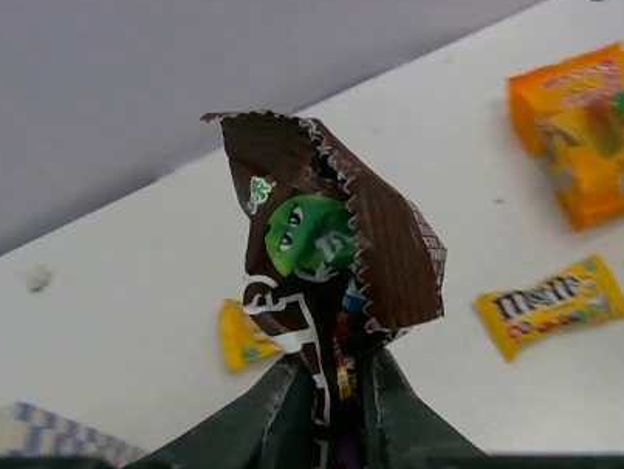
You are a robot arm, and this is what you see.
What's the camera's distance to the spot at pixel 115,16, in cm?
53
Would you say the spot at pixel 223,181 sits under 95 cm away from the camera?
yes
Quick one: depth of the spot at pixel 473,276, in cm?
57
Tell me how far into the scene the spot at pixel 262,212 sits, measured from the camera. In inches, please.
5
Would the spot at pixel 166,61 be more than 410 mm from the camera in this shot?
yes
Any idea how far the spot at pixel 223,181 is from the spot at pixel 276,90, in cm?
11
